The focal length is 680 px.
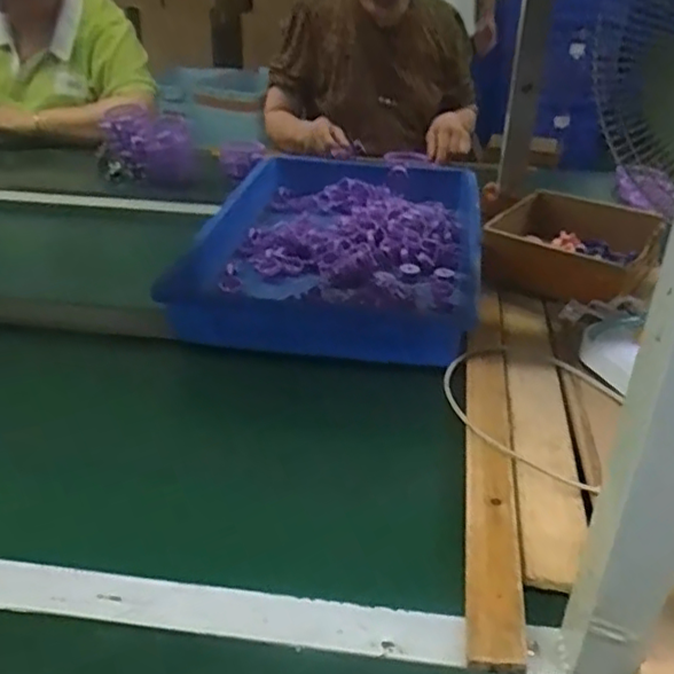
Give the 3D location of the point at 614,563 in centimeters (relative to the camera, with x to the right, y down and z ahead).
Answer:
(16.0, 13.0, 39.3)

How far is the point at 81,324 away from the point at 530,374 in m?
0.545

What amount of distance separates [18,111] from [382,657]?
150.4 centimetres

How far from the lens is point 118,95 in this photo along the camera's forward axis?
55.61 inches

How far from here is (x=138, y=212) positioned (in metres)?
1.253

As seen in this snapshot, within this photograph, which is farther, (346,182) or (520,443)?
(346,182)

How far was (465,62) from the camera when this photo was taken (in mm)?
1501

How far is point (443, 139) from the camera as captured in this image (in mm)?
1343

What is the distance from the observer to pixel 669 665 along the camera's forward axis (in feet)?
1.436

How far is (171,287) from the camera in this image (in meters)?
0.795

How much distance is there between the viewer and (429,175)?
1.159 metres

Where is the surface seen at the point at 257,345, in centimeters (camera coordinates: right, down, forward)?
(-9.5, 1.0, 81.7)

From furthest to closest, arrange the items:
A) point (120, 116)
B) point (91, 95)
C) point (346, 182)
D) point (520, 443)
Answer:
point (91, 95)
point (120, 116)
point (346, 182)
point (520, 443)

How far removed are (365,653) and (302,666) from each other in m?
0.045

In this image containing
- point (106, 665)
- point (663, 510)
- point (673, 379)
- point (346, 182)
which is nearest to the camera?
point (673, 379)

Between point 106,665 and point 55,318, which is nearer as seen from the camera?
point 106,665

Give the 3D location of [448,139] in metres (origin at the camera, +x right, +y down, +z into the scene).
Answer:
(0.219, -0.388, 1.343)

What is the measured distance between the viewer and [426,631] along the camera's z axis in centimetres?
48.7

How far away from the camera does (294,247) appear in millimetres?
958

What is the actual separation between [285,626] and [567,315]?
0.500 metres

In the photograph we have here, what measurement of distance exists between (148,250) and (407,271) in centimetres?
62.7

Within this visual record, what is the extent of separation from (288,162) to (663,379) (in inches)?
35.70

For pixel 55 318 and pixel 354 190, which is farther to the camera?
pixel 354 190
